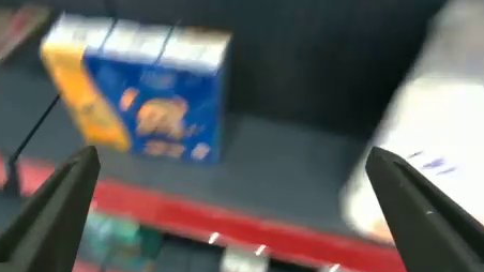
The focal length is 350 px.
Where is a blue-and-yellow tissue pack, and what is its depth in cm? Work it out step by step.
Location: (139, 87)
Endpoints: (52, 79), (222, 98)
Size in pixels = sqrt((222 - 52)^2 + (98 - 79)^2) = 171 px
Real size: about 16.6 cm
Depth = focal length * real size / size in pixels = 350 * 16.6 / 171 = 34.0 cm
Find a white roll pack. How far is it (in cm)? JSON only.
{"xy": [477, 135], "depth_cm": 22.1}
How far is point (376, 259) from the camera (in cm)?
34.8
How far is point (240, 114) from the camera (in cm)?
44.3
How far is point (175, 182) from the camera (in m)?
0.387
